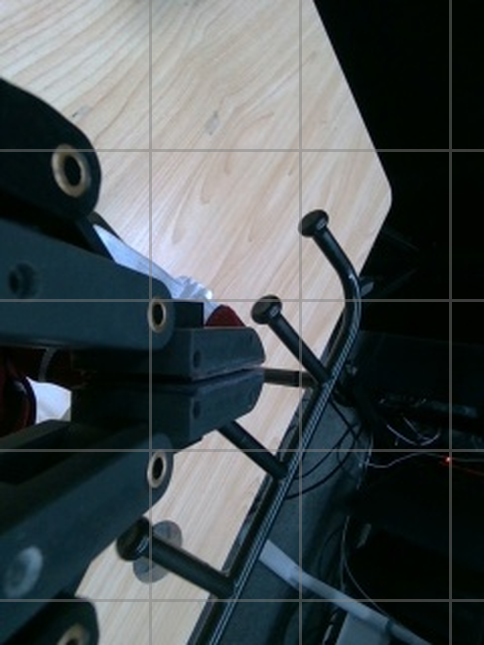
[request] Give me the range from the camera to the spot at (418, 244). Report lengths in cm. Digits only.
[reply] 149.6
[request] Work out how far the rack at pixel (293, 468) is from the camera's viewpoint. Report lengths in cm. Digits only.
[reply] 17.1
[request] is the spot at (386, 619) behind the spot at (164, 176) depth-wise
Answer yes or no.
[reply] yes
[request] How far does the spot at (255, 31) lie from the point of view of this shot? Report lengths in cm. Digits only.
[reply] 42.6
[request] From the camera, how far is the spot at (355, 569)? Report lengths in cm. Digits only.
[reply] 170.6
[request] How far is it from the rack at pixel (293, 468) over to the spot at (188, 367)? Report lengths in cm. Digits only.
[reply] 10.8
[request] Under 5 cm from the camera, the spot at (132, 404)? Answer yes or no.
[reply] no
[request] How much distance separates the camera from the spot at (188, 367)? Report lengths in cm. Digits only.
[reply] 7.9
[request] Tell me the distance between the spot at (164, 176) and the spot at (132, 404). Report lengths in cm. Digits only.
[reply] 30.6
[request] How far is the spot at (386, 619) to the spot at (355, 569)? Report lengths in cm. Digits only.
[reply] 44.6
